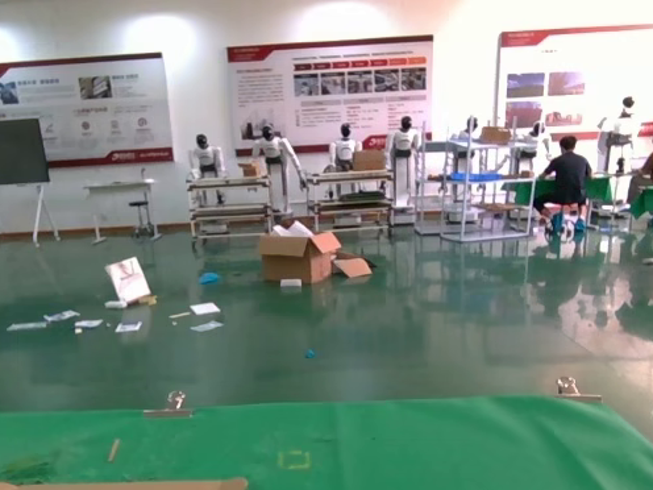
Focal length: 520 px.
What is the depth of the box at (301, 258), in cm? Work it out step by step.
Physical size: about 58.4 cm
Opposite edges: (262, 260), (331, 257)
Size in pixels = sqrt((331 - 262)^2 + (260 - 257)^2) = 69 px
Distance = focal length * physical size / size in pixels = 520 * 58.4 / 69 = 440.1 cm
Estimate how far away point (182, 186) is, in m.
6.623
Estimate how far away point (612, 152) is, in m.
6.101
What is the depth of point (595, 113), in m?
5.992
